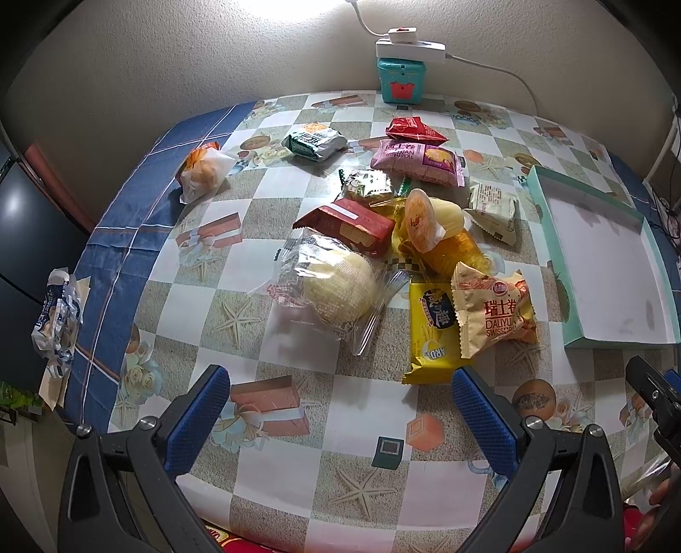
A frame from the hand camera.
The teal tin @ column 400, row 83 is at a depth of 33.5 cm.
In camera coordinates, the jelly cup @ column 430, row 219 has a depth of 16.8 cm.
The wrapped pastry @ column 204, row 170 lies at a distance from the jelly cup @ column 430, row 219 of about 29.8 cm.
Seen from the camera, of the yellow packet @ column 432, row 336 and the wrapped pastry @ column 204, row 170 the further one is the wrapped pastry.
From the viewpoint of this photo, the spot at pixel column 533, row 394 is 16.9 cm away.
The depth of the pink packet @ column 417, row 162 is 25.5 cm.
